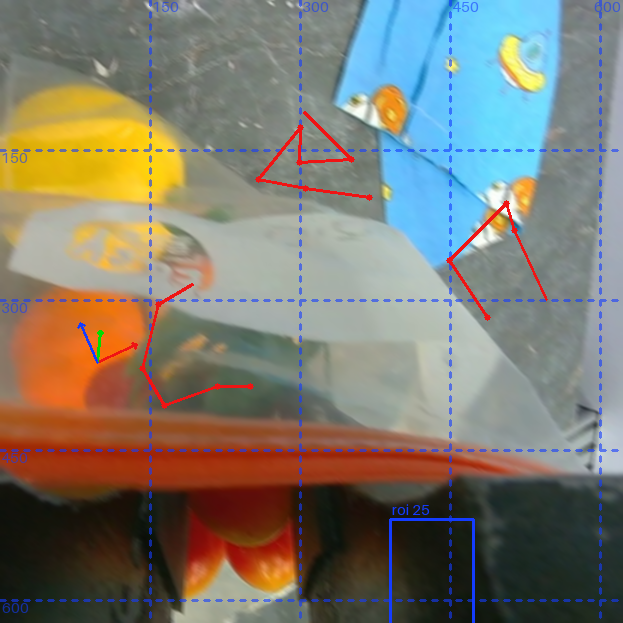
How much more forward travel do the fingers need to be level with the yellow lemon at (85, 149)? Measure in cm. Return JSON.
{"result_cm": 10.9}
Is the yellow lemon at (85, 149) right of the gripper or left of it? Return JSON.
{"result": "left"}
